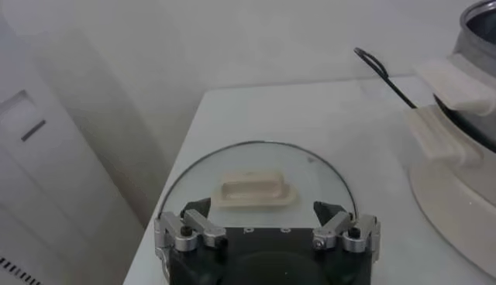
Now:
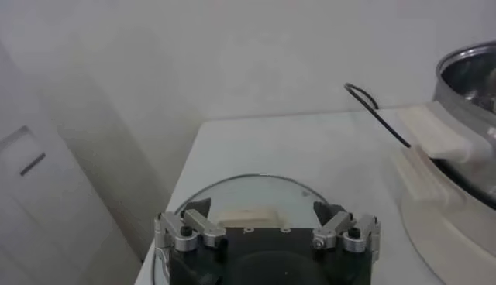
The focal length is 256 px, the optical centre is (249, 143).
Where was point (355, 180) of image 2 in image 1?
[362, 147]
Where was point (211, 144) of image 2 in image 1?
[214, 112]
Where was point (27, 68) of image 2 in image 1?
[21, 32]
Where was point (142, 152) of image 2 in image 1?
[144, 122]
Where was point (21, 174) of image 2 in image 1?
[22, 140]
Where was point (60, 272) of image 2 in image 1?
[68, 237]
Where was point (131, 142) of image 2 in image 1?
[132, 111]
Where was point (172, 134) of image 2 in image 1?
[174, 103]
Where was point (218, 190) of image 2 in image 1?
[222, 155]
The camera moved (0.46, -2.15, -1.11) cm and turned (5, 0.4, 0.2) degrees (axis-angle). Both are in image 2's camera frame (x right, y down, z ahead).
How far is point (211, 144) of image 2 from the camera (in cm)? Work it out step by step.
In image 1: (214, 112)
Lens distortion: small
Without the rotation = (214, 112) rotated by (-5, -0.4, -0.2) degrees = (212, 135)
Parallax in y = 135 − 144 = -9 px, too small to triangulate
Depth by eye ≈ 57.3 cm
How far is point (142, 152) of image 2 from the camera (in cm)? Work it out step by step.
In image 1: (144, 122)
Lens distortion: small
Without the rotation = (144, 122) rotated by (-5, -0.4, -0.2) degrees = (142, 145)
Parallax in y = 145 − 152 = -7 px, too small to triangulate
Depth by eye ≈ 72.1 cm
